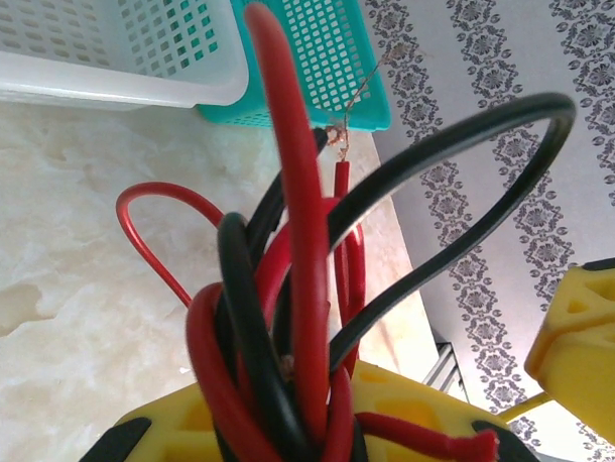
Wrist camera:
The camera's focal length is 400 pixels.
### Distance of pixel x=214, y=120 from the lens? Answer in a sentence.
The depth is 394 mm.

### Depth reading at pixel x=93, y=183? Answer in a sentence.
The depth is 293 mm.

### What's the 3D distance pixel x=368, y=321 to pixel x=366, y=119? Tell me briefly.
About 397 mm, straight-line.

